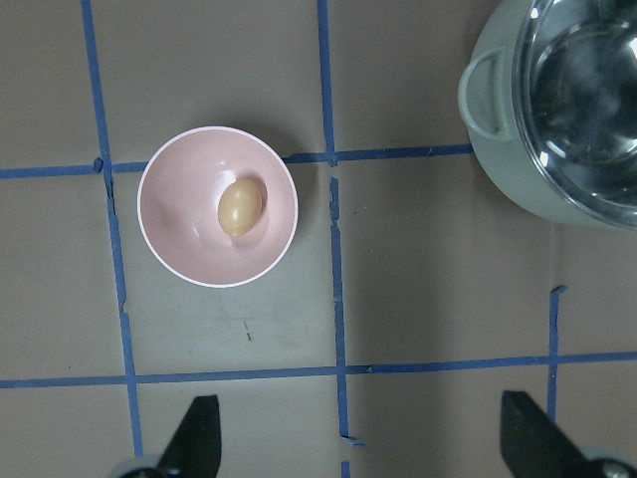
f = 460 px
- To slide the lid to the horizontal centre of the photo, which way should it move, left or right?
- left
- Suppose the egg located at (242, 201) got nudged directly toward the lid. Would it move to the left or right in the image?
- right
